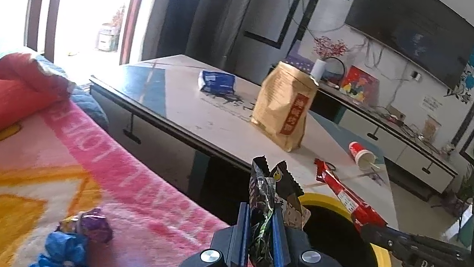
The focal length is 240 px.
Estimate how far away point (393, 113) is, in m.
1.99
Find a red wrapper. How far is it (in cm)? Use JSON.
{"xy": [362, 215], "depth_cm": 22.4}
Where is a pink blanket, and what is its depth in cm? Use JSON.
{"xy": [70, 156], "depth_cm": 26.2}
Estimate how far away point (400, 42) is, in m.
1.68
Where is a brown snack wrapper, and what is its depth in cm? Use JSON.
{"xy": [288, 90], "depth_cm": 70.7}
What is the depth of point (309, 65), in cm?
205.3
